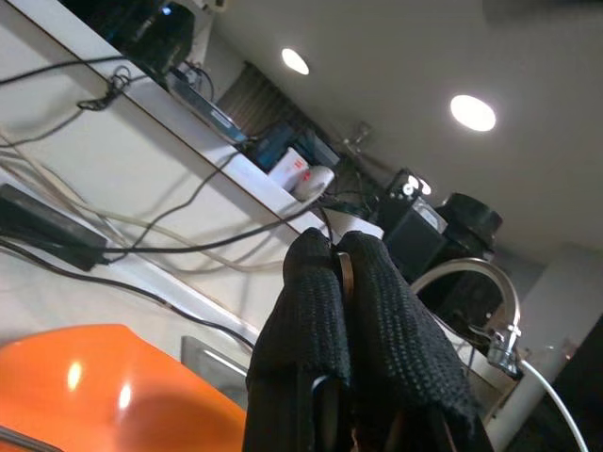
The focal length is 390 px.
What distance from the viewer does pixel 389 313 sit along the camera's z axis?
0.066 meters

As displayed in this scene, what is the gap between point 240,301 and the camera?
23.90 inches

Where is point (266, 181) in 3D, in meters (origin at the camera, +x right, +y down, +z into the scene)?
(-0.057, -0.064, 0.542)

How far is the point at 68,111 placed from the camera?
479mm

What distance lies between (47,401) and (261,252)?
1.301 ft

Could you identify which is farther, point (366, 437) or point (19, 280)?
point (19, 280)

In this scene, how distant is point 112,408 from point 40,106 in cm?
40.3

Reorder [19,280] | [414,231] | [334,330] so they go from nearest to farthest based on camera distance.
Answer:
[334,330] < [19,280] < [414,231]

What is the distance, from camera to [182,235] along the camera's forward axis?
0.543 metres

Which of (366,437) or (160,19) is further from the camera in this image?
(160,19)

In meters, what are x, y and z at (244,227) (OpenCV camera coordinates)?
(-0.094, 0.002, 0.581)

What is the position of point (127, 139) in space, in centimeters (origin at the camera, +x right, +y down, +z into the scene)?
(-23.9, -11.6, 50.5)

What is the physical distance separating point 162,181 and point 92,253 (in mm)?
131

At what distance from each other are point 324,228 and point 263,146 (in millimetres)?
162

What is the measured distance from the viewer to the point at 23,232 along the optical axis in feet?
1.391

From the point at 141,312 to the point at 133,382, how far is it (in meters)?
0.235

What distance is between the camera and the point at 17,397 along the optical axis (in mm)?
193

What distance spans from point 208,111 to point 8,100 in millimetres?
242

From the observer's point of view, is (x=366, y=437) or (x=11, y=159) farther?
(x=11, y=159)

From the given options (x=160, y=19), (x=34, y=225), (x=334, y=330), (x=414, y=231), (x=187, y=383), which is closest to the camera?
(x=334, y=330)

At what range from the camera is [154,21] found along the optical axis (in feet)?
1.694

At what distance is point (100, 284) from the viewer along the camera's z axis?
1.548 feet

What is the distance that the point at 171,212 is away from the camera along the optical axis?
1.753 feet
